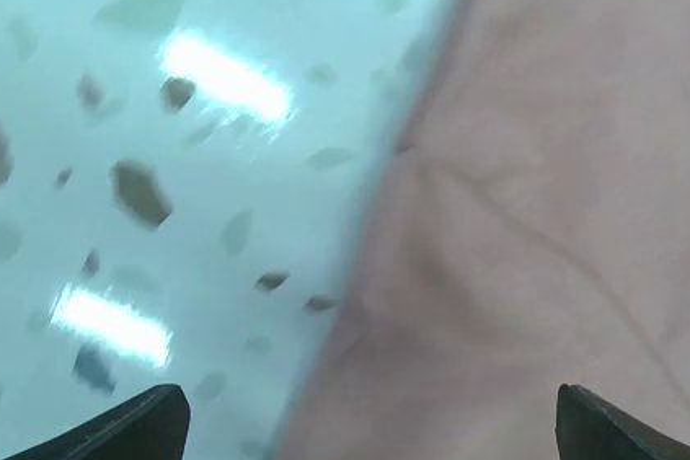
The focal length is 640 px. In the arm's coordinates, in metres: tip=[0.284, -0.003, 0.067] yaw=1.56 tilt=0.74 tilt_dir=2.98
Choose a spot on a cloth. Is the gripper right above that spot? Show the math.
Cloth: at (627, 207)
Going straight down, the gripper lands at: (349, 351)
Offset right in the picture ≈ 0.094 m
Offset up in the picture ≈ 0.048 m
Picture right, in the arm's axes = (cos(yaw), sin(yaw)) = (cos(1.56), sin(1.56)) = (0.011, 1.000)
Picture up, in the arm's axes = (-sin(yaw), cos(yaw)) = (-1.000, 0.011)
Move = offset right × picture right + offset up × picture up = 0.094 × (0.011, 1.000) + 0.048 × (-1.000, 0.011) = (-0.047, 0.095) m
New position = tip + move = (0.284, -0.003) + (-0.047, 0.095) = (0.237, 0.092) m
Distance to move = √((-0.047)² + 0.095²) = 0.106 m
Lined up (within 0.02 m)? 0.106 ≥ 0.02, so no
